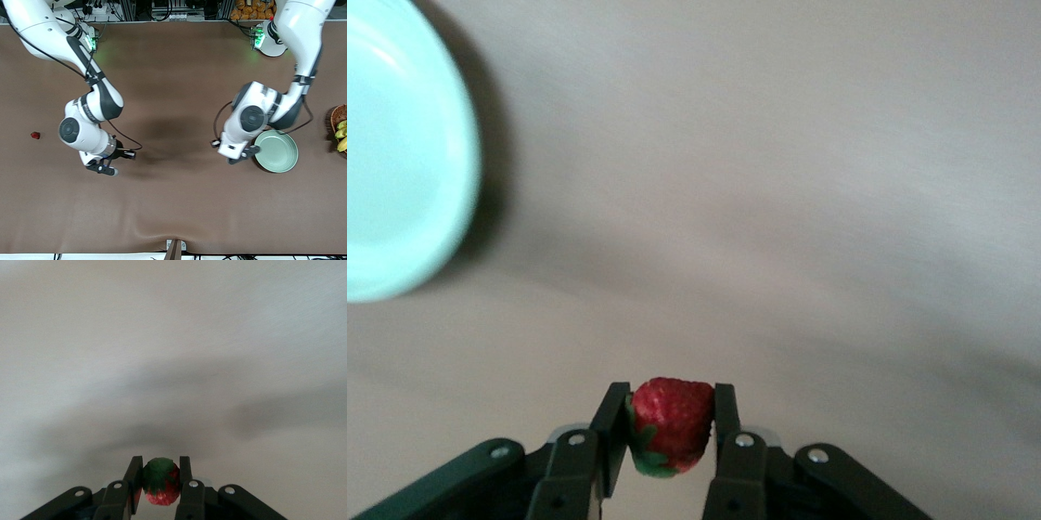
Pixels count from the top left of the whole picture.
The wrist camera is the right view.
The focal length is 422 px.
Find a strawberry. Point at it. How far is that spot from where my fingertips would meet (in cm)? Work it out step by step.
Where the fingertips would meet: pixel (670, 423), depth ≈ 16.4 cm
Strawberry: pixel (670, 423), depth ≈ 13.1 cm
Forward = object depth - fingertip depth = 13.1 - 16.4 = -3.3 cm
Right of the fingertips ≈ 0.2 cm
Down from the fingertips ≈ -1.3 cm
Distance = sqrt(forward^2 + right^2 + down^2) = sqrt((-3.3)^2 + 0.2^2 + (-1.3)^2) = 3.6 cm
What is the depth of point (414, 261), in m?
0.26
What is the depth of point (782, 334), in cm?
28.2
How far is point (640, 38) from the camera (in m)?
0.23
